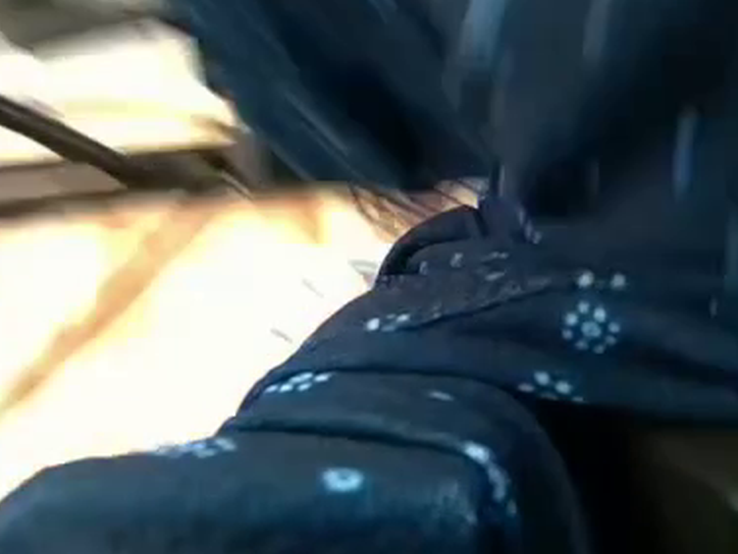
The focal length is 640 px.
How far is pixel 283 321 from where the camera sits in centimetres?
61.3

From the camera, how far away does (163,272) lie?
2.136ft

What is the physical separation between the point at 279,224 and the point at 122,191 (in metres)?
0.168

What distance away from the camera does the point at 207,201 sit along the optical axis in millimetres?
707

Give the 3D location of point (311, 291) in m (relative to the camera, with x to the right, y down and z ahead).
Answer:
(-0.054, 0.014, 0.632)

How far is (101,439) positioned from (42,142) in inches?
27.21

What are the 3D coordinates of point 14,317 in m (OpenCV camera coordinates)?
(-0.321, 0.036, 0.624)

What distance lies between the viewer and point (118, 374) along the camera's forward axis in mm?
584

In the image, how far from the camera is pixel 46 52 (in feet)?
2.790

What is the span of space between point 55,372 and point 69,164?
0.744 feet

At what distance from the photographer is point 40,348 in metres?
0.602

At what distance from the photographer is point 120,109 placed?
2.573ft

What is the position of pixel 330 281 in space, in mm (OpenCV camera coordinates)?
(-35, 4, 636)

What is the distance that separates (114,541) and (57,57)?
37.34 inches

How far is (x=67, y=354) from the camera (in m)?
0.598

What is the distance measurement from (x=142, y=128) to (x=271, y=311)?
0.297 m

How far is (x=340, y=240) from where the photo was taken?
670 millimetres

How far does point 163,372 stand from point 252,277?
0.397ft
